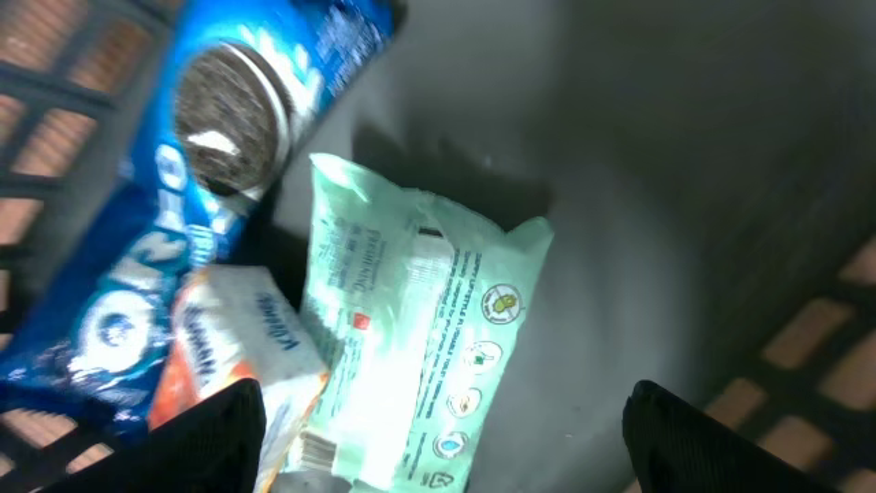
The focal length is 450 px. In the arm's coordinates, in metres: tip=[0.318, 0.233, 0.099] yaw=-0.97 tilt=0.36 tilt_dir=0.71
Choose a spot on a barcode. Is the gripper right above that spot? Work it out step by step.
Barcode: at (318, 452)
Going straight down, the gripper lands at: (443, 342)
Offset right in the picture ≈ -0.041 m
Offset up in the picture ≈ -0.041 m
Picture right, in the arm's axes = (cos(yaw), sin(yaw)) = (cos(-0.97), sin(-0.97)) = (0.565, -0.825)
Picture up, in the arm's axes = (-sin(yaw), cos(yaw)) = (0.825, 0.565)
Move = offset right * picture right + offset up * picture up = -0.041 * (0.565, -0.825) + (-0.041) * (0.825, 0.565) = (-0.057, 0.011) m
Target = tip + move = (0.318, 0.233) + (-0.057, 0.011) = (0.261, 0.244) m
Length of the move = sqrt((-0.057)^2 + 0.011^2) = 0.058 m
Lined up (within 0.02 m)? 0.058 >= 0.02, so no
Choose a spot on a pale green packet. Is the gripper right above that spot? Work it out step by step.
Pale green packet: at (409, 341)
Going straight down, the gripper lands at: (443, 342)
Offset right in the picture ≈ -0.010 m
Offset up in the picture ≈ 0.001 m
Picture right, in the arm's axes = (cos(yaw), sin(yaw)) = (cos(-0.97), sin(-0.97)) = (0.565, -0.825)
Picture up, in the arm's axes = (-sin(yaw), cos(yaw)) = (0.825, 0.565)
Move = offset right * picture right + offset up * picture up = -0.010 * (0.565, -0.825) + 0.001 * (0.825, 0.565) = (-0.005, 0.009) m
Target = tip + move = (0.318, 0.233) + (-0.005, 0.009) = (0.313, 0.242) m
Length of the move = sqrt((-0.005)^2 + 0.009^2) = 0.010 m
Lined up (within 0.02 m)? 0.010 < 0.02, so yes
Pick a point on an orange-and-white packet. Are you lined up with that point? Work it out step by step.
Orange-and-white packet: at (225, 341)
Going straight down, the gripper lands at: (443, 342)
Offset right in the picture ≈ -0.060 m
Offset up in the picture ≈ 0.004 m
Picture right, in the arm's axes = (cos(yaw), sin(yaw)) = (cos(-0.97), sin(-0.97)) = (0.565, -0.825)
Picture up, in the arm's axes = (-sin(yaw), cos(yaw)) = (0.825, 0.565)
Move = offset right * picture right + offset up * picture up = -0.060 * (0.565, -0.825) + 0.004 * (0.825, 0.565) = (-0.031, 0.052) m
Target = tip + move = (0.318, 0.233) + (-0.031, 0.052) = (0.287, 0.285) m
Length of the move = sqrt((-0.031)^2 + 0.052^2) = 0.061 m
Lined up (within 0.02 m)? 0.061 >= 0.02, so no
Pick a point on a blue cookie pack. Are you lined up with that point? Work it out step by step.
Blue cookie pack: at (179, 206)
Going straight down, the gripper lands at: (443, 342)
Offset right in the picture ≈ -0.090 m
Offset up in the picture ≈ 0.041 m
Picture right, in the arm's axes = (cos(yaw), sin(yaw)) = (cos(-0.97), sin(-0.97)) = (0.565, -0.825)
Picture up, in the arm's axes = (-sin(yaw), cos(yaw)) = (0.825, 0.565)
Move = offset right * picture right + offset up * picture up = -0.090 * (0.565, -0.825) + 0.041 * (0.825, 0.565) = (-0.017, 0.097) m
Target = tip + move = (0.318, 0.233) + (-0.017, 0.097) = (0.301, 0.330) m
Length of the move = sqrt((-0.017)^2 + 0.097^2) = 0.098 m
Lined up (within 0.02 m)? 0.098 >= 0.02, so no
